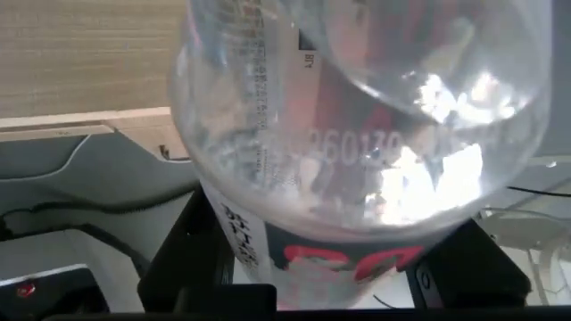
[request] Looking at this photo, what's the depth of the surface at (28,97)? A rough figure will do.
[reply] 266 mm
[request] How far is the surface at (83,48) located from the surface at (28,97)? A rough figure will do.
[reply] 68 mm
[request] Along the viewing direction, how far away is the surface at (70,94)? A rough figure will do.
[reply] 277 mm
